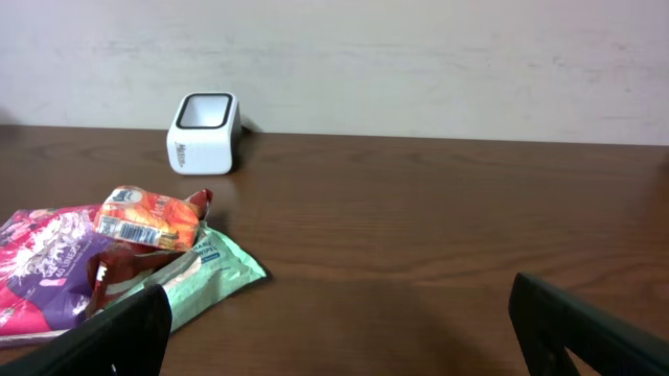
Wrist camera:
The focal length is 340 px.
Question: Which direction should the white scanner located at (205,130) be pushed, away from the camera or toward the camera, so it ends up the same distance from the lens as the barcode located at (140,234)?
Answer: toward the camera

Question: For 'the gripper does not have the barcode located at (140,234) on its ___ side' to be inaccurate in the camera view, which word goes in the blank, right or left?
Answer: left

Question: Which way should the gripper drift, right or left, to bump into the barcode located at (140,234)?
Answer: left

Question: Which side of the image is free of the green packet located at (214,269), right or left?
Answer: right

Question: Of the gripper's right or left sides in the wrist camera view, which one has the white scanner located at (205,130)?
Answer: left

